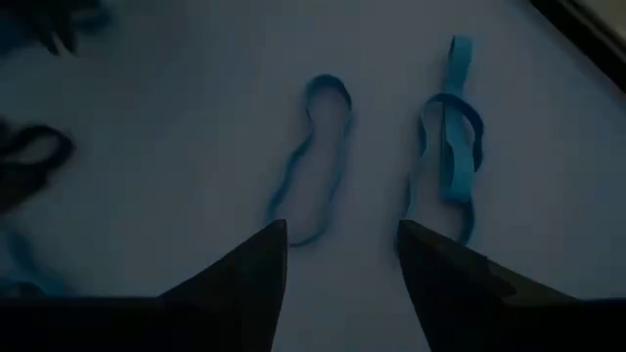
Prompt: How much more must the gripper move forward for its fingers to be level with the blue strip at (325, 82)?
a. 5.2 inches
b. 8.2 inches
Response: b.

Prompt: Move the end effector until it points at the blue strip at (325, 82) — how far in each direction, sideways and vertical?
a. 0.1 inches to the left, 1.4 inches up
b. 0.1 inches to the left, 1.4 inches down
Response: a.

